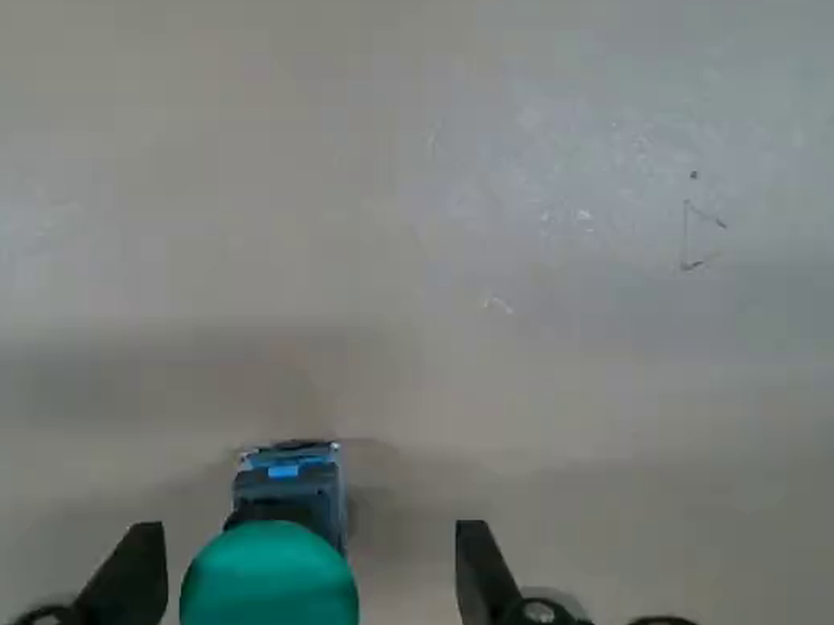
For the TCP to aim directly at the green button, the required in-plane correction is 0.8 cm left and 0.2 cm down.
